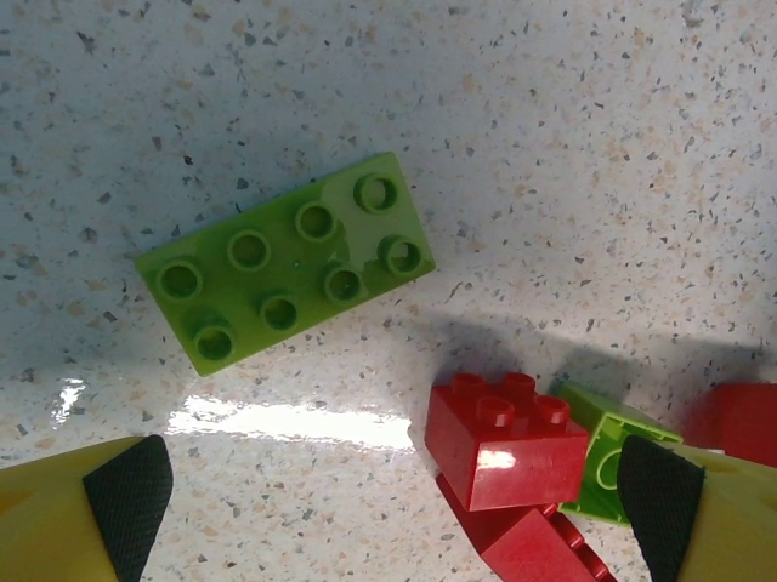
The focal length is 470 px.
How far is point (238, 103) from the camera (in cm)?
10.8
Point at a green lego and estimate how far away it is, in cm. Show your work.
Pixel: (276, 269)
Endpoints: (167, 319), (412, 205)
Size in pixels = √((412 − 167)² + (319 − 205)²) = 270 px
Physical size ≈ 6.2 cm
Depth = focal length × physical size ÷ size in pixels = 470 × 6.2 ÷ 270 = 10.8 cm
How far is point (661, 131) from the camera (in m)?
0.139
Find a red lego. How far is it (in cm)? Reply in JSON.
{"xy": [505, 445], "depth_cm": 11.2}
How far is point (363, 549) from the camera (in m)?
0.145
